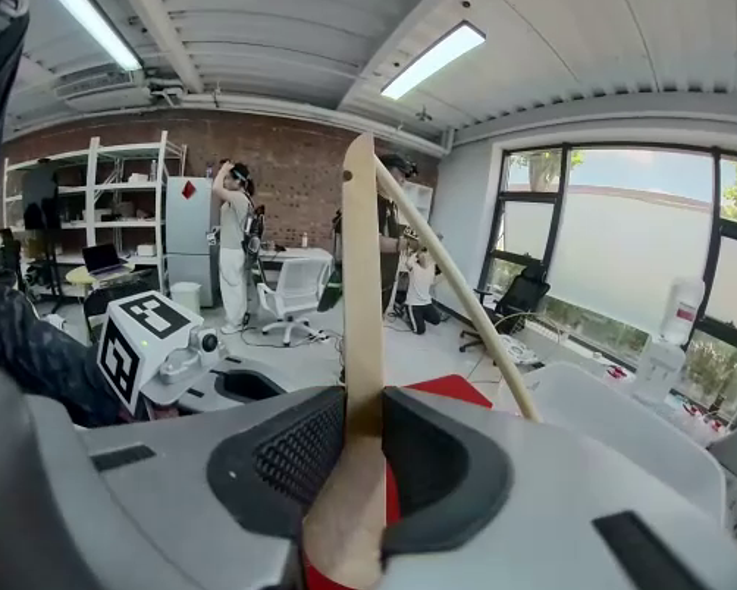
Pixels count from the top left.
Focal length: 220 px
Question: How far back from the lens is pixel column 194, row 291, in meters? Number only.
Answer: 1.99

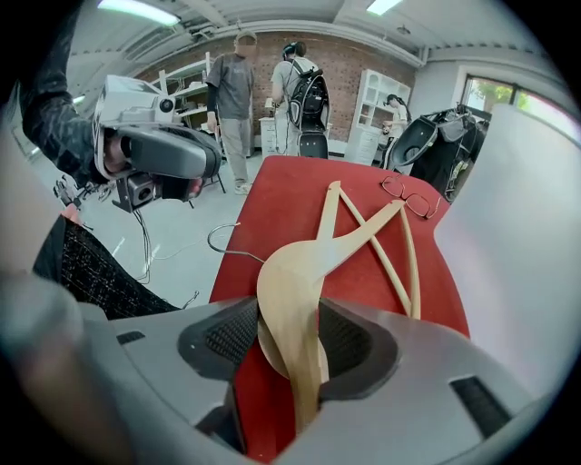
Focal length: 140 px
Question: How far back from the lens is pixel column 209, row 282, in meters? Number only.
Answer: 0.93

